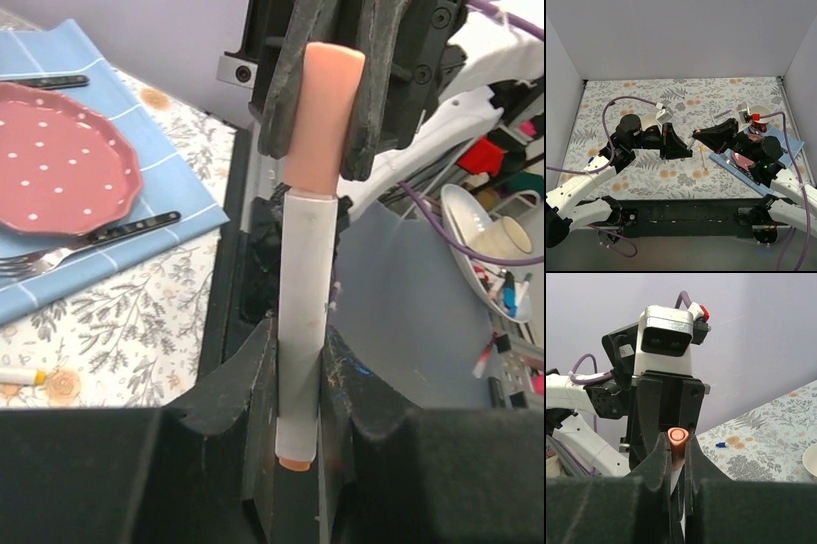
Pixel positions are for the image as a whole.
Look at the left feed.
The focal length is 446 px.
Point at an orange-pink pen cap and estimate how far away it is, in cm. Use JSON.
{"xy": [329, 113], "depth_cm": 9.1}
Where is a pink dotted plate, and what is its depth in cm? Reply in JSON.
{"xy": [41, 159], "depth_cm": 46.1}
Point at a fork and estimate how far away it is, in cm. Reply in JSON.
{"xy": [75, 248], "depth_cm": 43.3}
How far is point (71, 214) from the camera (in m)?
0.45
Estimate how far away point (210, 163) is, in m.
0.62
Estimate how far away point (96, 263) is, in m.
0.44
